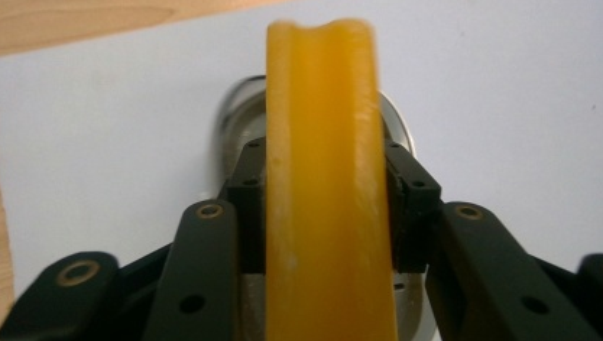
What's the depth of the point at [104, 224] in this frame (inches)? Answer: roughly 6.3 in
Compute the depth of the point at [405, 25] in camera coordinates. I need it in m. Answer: roughly 0.212 m
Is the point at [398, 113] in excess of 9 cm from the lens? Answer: yes
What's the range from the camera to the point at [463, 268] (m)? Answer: roughly 0.063 m
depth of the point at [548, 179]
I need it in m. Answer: roughly 0.196 m
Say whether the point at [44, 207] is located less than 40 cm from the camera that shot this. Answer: yes
